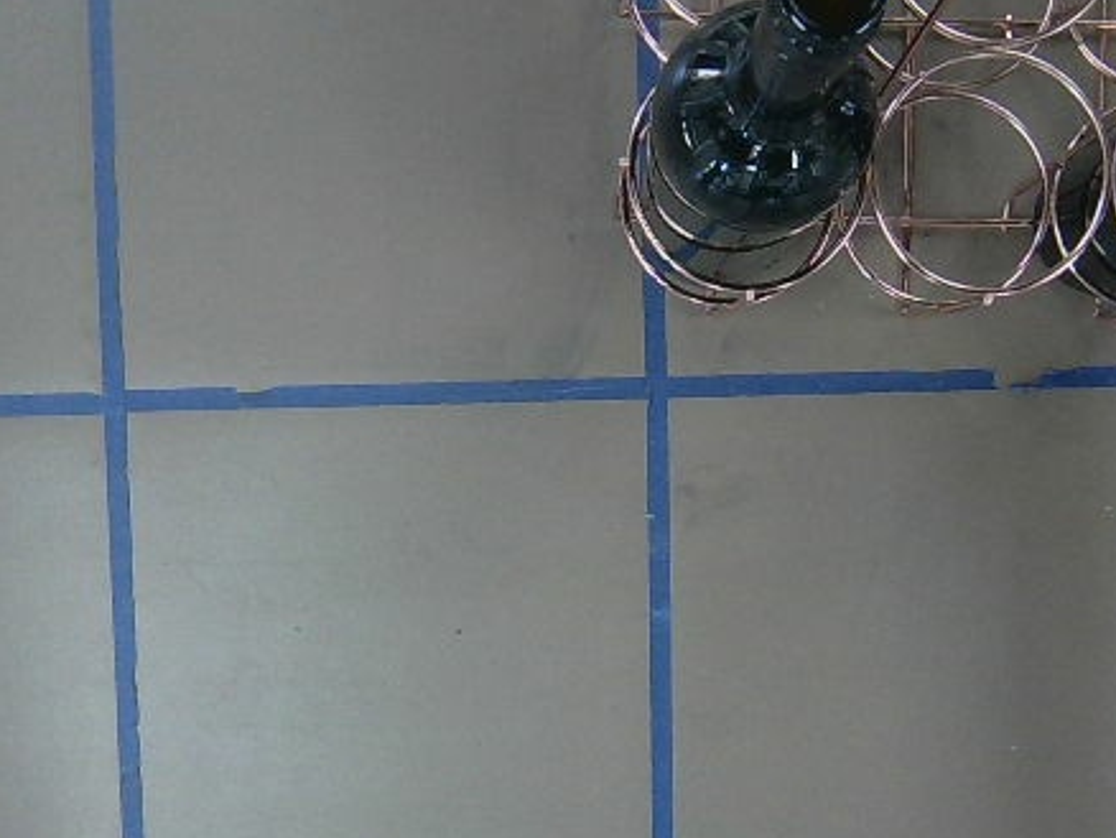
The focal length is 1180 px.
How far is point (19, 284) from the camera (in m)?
0.53
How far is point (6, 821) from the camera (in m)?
0.54
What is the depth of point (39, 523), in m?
0.53
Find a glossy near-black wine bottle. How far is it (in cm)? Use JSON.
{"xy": [765, 98], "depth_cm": 33.0}
